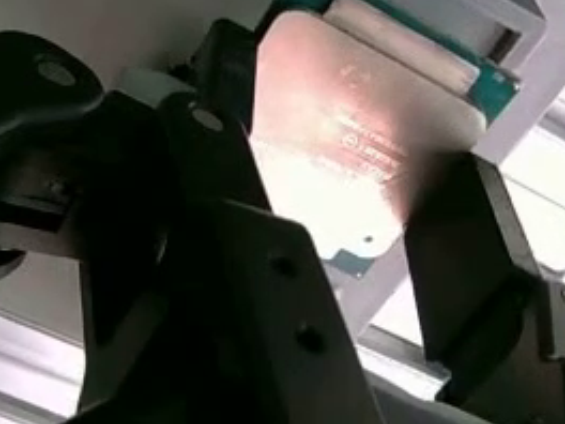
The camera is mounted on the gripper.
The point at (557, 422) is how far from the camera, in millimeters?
93mm
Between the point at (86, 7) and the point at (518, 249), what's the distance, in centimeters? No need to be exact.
10cm
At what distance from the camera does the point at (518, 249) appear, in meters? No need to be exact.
0.13m
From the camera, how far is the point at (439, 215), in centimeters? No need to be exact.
15cm
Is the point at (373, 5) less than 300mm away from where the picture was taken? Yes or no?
Yes
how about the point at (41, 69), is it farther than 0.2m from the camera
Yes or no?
No
